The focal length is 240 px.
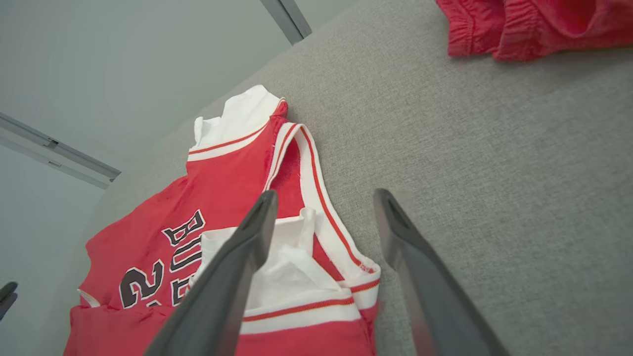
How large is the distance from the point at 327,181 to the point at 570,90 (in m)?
0.170

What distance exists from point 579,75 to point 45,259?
1.211 m

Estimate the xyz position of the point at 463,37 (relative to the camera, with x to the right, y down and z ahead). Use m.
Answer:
(0.108, -0.103, 0.175)

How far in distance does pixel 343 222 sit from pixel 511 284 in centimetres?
10.2

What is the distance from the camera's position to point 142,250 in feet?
0.984

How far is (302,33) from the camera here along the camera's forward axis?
0.702 meters

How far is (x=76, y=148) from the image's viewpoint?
954 millimetres

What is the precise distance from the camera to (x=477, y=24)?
170 millimetres

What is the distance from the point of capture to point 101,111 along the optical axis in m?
0.834

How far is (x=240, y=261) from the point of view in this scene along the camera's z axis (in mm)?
73

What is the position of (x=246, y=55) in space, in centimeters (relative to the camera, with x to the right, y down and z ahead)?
(-21.2, -37.0, 73.7)

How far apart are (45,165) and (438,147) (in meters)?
1.236

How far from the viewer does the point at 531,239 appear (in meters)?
0.125

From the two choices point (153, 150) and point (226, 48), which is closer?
point (153, 150)

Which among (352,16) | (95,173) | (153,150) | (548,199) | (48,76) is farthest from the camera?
(95,173)

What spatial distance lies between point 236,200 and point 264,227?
0.172 m

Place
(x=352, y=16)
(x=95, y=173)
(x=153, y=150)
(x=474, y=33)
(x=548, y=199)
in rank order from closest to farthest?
(x=548, y=199), (x=474, y=33), (x=352, y=16), (x=153, y=150), (x=95, y=173)

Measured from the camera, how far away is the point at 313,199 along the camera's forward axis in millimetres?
200

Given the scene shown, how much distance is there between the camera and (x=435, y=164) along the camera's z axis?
16.6 centimetres

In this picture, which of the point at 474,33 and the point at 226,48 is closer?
the point at 474,33

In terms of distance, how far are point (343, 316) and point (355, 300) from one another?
0.038ft

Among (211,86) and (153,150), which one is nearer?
(153,150)

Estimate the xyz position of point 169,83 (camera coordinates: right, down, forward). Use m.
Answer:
(-0.475, -0.305, 0.784)
